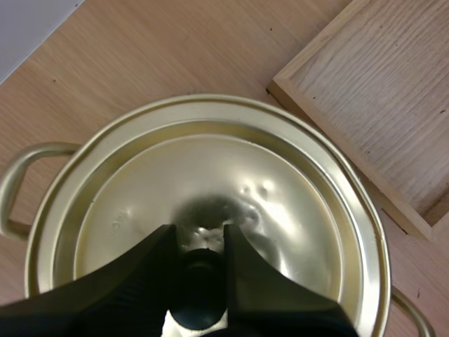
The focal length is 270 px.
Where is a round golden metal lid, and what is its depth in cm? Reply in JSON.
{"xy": [200, 163], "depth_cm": 14.0}
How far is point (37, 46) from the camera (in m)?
0.21
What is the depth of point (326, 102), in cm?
20.4
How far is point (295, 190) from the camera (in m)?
0.14
